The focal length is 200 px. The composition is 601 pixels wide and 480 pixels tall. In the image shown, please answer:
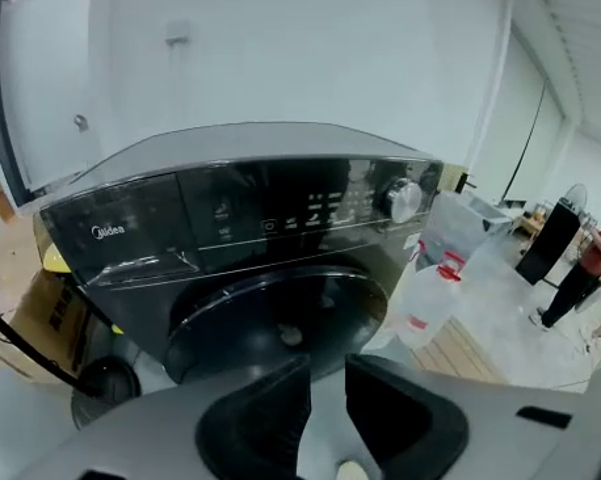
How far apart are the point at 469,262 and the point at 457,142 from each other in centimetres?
89.7

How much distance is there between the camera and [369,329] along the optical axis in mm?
435

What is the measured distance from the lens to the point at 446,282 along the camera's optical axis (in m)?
0.673

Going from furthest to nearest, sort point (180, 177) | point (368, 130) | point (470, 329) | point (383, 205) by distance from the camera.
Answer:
point (470, 329)
point (368, 130)
point (383, 205)
point (180, 177)

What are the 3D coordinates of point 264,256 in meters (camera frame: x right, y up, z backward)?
(-0.047, -0.021, -0.254)

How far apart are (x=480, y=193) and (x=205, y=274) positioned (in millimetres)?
2724

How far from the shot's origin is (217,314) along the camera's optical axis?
0.249 meters

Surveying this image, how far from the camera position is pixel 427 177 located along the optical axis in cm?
27.2

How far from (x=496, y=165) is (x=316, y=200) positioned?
8.970 feet

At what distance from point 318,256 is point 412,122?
3.828ft

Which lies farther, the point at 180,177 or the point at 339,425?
the point at 339,425

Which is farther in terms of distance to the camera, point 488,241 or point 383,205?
point 488,241

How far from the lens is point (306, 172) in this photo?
0.695ft

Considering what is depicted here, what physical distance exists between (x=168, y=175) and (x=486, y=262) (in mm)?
1980

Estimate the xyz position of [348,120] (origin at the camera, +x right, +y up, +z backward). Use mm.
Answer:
(217, 591, -883)

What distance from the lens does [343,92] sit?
80.3 centimetres

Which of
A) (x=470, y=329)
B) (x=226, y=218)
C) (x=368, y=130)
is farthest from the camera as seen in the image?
(x=470, y=329)

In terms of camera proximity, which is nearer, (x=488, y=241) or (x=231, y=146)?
(x=231, y=146)

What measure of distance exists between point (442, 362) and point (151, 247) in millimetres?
1283

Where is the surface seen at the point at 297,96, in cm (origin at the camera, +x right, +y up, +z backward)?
(-2.8, 61.8, -77.1)

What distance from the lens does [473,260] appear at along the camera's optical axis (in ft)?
3.450

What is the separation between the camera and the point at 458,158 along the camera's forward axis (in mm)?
1218

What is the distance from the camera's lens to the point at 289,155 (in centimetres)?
20.0
